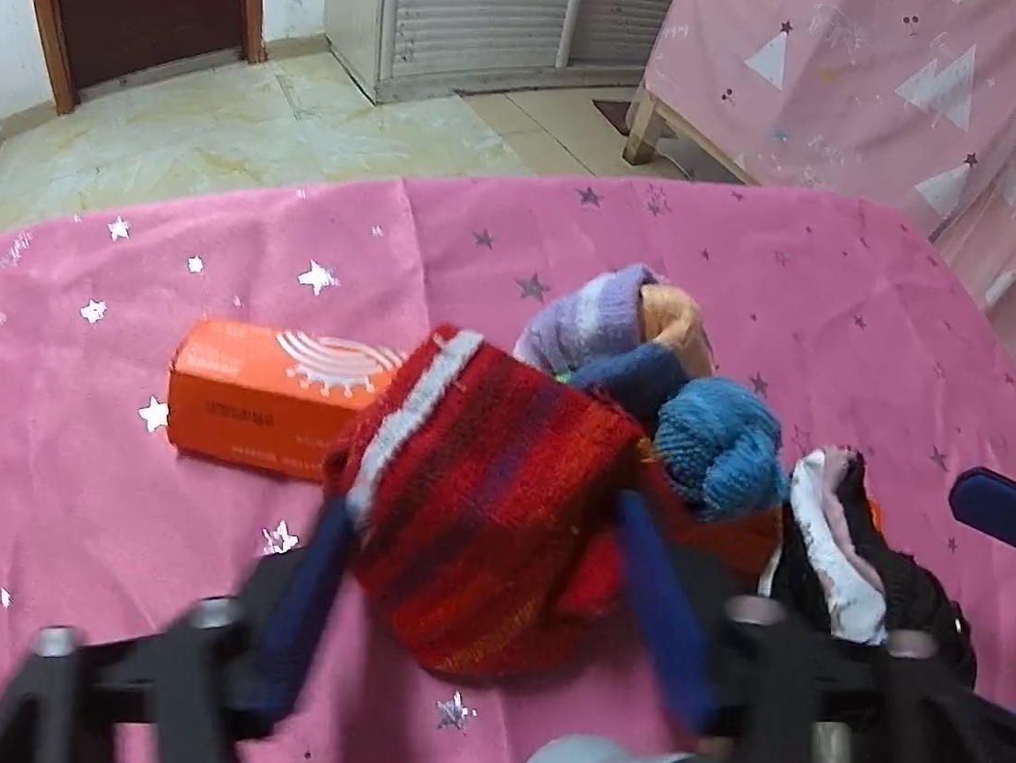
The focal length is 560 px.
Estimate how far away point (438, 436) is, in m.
0.107
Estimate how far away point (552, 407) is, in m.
0.111
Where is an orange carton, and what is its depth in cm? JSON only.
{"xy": [268, 395], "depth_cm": 13.4}
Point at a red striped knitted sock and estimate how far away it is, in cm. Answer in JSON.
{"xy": [487, 499], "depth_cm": 10.4}
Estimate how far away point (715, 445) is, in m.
0.108
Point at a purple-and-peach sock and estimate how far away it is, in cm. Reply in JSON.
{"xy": [625, 316], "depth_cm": 13.1}
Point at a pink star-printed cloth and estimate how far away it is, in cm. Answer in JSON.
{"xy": [67, 471], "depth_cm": 12.9}
